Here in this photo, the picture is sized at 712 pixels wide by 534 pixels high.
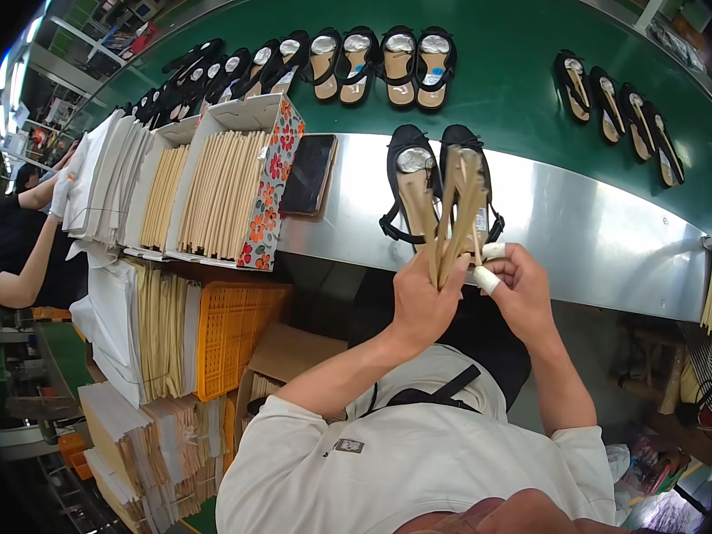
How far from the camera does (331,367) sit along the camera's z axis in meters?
0.36

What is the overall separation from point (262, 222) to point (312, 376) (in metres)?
0.25

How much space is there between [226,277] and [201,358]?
0.28m

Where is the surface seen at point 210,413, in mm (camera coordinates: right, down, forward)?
(-596, 592, 880)

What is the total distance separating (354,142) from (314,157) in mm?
1170

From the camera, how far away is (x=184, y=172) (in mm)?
447

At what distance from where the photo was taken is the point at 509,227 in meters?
1.36

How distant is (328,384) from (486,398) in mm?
282

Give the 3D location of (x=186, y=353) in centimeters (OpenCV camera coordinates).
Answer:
(-51.5, 26.1, 68.7)

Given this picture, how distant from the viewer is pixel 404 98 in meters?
0.46

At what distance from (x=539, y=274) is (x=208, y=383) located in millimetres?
959

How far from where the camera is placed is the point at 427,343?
1.012 ft

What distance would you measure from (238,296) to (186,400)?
43.5 cm

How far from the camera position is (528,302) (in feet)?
0.89

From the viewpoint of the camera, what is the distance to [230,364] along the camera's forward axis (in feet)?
2.93

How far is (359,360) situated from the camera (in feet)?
1.12

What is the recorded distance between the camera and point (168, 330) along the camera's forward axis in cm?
61.3

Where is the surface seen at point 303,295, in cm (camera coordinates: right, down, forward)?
(-24.9, 13.7, 129.2)
